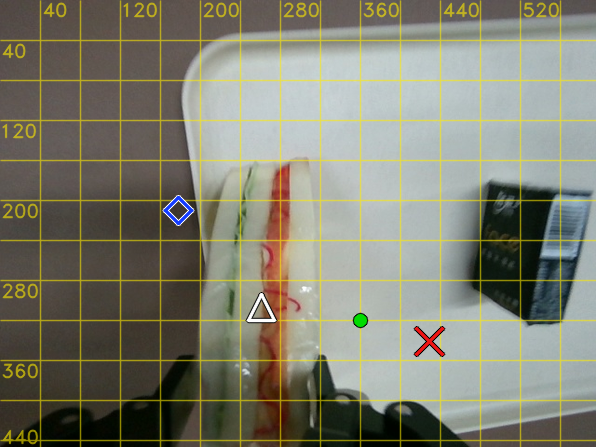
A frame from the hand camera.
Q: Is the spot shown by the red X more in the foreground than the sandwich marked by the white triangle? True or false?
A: False
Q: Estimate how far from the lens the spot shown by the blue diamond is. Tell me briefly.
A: Depth: 0.214 meters.
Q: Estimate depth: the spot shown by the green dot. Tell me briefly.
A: Roughly 0.239 meters.
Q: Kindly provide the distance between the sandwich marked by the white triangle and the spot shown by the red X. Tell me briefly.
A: Roughly 0.159 meters in a straight line.
